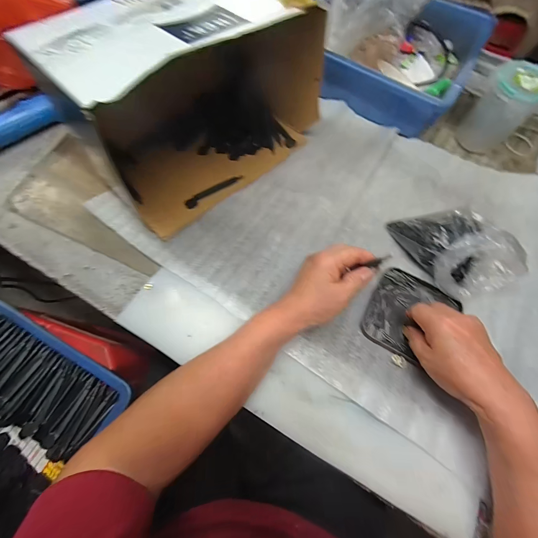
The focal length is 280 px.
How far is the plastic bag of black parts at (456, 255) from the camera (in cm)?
34.3
